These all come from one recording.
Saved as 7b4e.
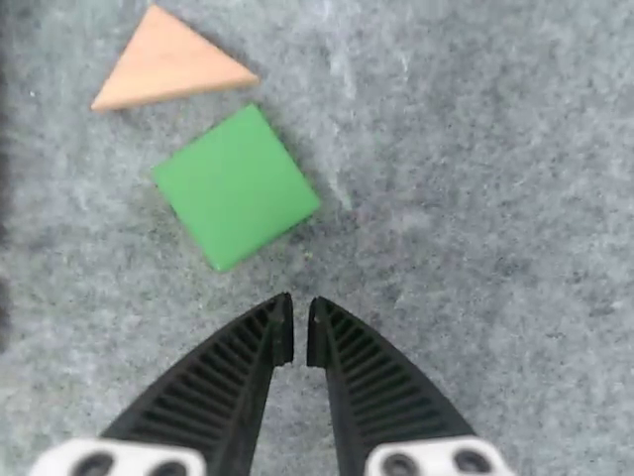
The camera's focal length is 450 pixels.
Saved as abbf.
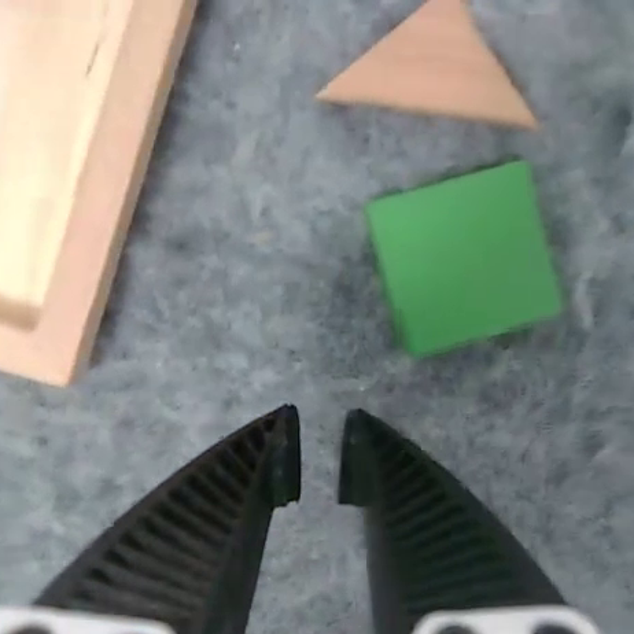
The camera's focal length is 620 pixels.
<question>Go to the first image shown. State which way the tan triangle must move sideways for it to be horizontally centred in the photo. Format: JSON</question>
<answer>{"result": "right"}</answer>
